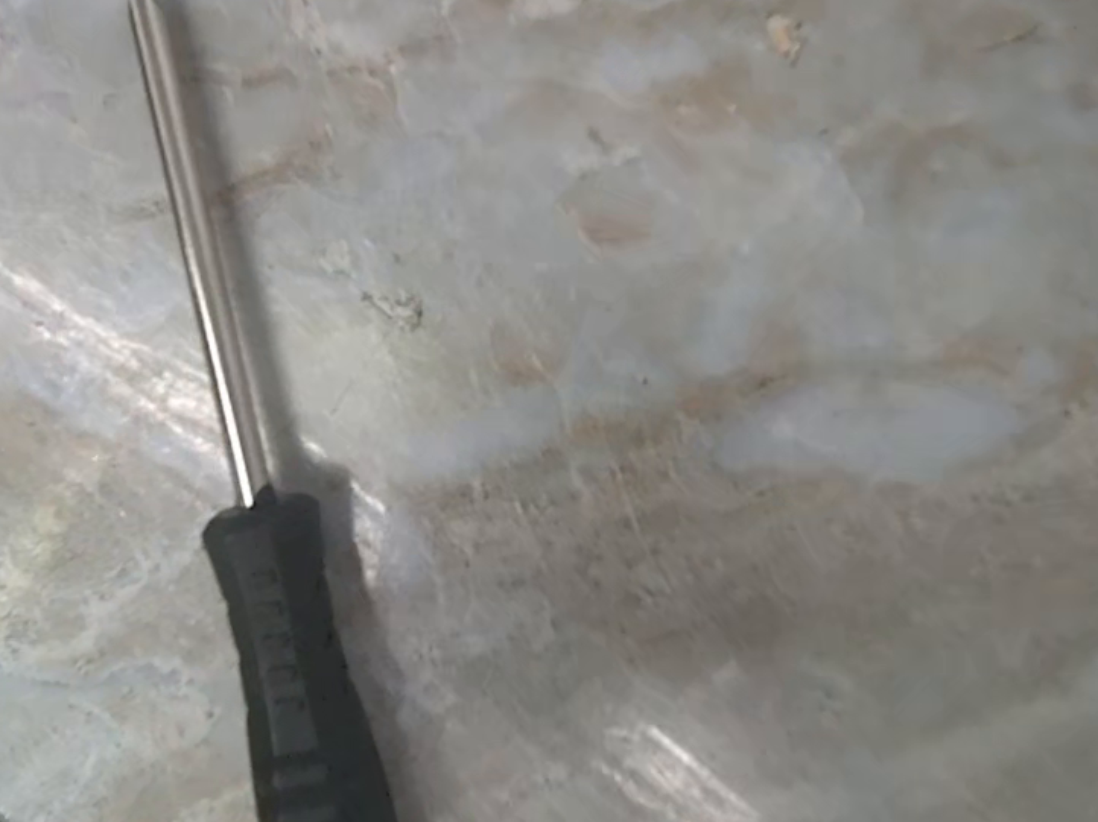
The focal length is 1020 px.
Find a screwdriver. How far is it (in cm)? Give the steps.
Position in the image: (315, 757)
Opposite edges: (202, 534), (320, 511)
Apparent size = √((320 - 202)² + (534 - 511)²) = 120 px
Physical size ≈ 1.6 cm
Depth = focal length × physical size / apparent size = 1020 × 1.6 / 120 = 13.6 cm
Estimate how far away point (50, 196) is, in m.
0.146
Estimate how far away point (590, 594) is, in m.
0.140
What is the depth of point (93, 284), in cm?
14.6
